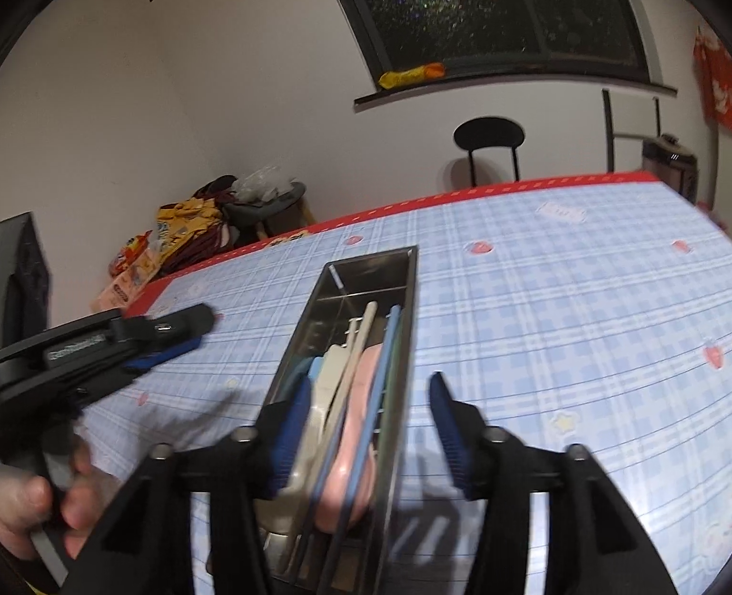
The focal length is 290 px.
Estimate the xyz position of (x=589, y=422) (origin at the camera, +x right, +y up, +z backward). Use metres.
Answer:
(0.137, -0.076, -0.128)

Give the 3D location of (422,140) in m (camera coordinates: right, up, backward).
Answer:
(0.220, 0.613, -1.009)

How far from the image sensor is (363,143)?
41.48 inches

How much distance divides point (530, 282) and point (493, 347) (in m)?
0.082

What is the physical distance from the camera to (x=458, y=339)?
0.219 metres

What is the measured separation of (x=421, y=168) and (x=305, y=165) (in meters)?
0.483

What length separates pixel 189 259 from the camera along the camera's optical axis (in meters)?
0.772

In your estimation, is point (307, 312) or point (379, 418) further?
point (307, 312)

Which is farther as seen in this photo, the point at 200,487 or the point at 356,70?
the point at 356,70

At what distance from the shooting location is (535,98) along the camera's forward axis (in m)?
0.792

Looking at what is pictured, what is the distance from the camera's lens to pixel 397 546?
11.8 cm

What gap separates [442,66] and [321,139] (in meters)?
0.567

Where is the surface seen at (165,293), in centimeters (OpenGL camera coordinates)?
(-46.4, 1.2, -56.3)

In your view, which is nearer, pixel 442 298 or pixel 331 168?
pixel 442 298

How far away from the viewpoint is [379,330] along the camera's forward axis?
256 millimetres

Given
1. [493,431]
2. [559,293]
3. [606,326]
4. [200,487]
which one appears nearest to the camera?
[200,487]

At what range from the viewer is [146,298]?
2.000 ft

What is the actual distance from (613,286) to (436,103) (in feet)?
3.315

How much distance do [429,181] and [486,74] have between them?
1.708 feet

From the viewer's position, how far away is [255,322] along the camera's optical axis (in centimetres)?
33.4

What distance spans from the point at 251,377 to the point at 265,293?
0.488ft

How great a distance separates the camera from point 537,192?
360mm

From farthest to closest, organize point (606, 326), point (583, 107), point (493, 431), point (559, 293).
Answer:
point (583, 107) → point (559, 293) → point (606, 326) → point (493, 431)
